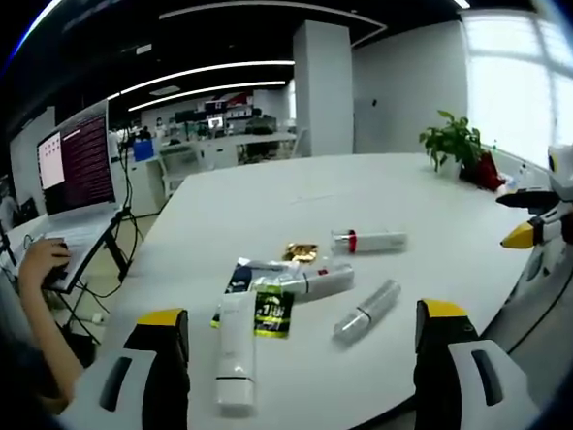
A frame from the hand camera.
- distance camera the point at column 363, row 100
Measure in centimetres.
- approximately 316.1 centimetres
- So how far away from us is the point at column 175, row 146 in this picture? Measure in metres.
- approximately 1.692 metres
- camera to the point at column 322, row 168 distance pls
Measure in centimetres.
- approximately 98.8 centimetres
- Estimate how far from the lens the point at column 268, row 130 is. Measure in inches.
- approximately 118.8 inches
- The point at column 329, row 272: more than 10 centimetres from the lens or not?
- yes
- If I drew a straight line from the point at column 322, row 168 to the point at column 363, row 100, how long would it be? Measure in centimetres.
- approximately 310.7 centimetres
